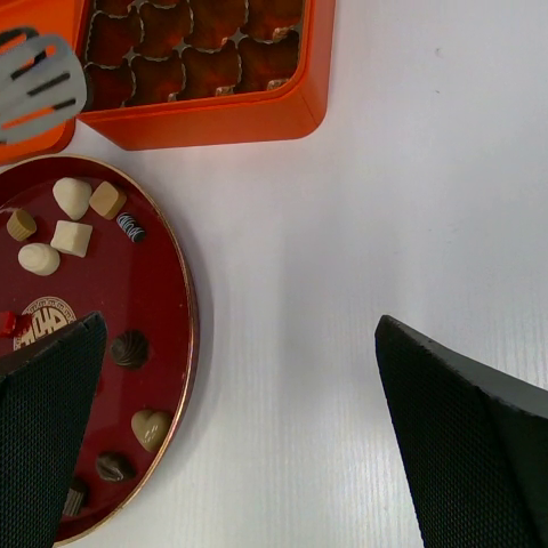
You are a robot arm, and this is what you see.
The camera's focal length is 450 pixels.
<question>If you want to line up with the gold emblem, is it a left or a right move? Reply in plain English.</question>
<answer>The gold emblem is positioned to the gripper's left.</answer>
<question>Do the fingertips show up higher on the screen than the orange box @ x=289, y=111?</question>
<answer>No.</answer>
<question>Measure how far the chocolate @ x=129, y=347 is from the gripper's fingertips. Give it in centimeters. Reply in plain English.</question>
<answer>The straight-line distance between the gripper tips and the chocolate @ x=129, y=347 is 19.3 cm.</answer>
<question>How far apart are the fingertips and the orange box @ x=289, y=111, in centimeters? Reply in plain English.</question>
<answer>The orange box sits 18.3 cm from the gripper's fingertips.</answer>
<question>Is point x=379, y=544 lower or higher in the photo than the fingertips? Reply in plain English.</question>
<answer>In the photo, point x=379, y=544 appears lower than the fingertips.</answer>
